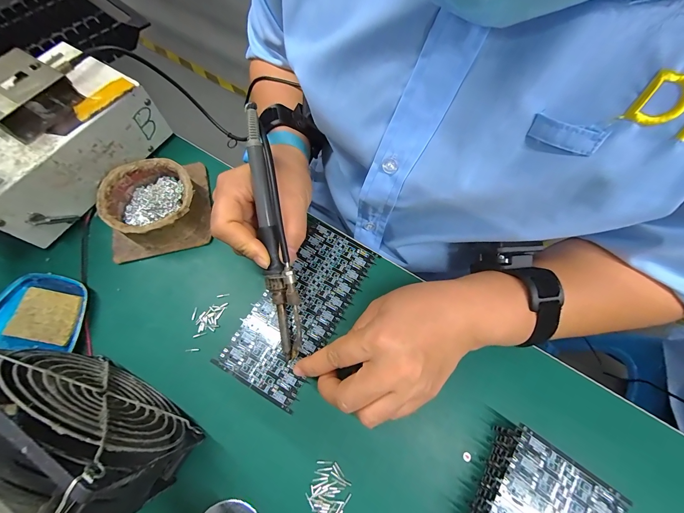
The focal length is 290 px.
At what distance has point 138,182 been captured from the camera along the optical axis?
0.306 meters

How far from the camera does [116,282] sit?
28.1 cm

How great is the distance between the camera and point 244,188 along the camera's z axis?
22.9 centimetres

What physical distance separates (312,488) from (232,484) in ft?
0.204

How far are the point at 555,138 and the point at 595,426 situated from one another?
1.807 feet

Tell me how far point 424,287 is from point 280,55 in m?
0.297

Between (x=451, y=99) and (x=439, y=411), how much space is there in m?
0.248

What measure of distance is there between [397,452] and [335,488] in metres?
0.055

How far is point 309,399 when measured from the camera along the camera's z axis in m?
0.248

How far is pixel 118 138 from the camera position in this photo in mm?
290

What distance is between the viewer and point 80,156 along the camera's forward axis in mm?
270

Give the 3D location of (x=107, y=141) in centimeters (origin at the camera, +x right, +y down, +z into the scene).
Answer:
(-22.9, -11.3, 28.3)

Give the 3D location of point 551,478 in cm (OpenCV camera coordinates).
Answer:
(15.1, 15.9, 20.8)

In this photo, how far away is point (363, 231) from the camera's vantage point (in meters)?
0.318

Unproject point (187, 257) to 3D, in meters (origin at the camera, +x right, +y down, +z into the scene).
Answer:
(-0.155, 0.001, 0.292)

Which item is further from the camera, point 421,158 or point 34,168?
point 34,168

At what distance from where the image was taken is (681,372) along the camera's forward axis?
0.483 meters

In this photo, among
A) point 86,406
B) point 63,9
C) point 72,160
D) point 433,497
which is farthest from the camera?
point 63,9

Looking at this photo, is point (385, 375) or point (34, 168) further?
point (34, 168)

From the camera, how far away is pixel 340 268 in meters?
0.289

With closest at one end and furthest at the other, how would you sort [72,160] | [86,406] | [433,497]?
[86,406], [433,497], [72,160]

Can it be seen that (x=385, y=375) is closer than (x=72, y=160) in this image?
Yes

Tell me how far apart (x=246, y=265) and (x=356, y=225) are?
0.399 ft
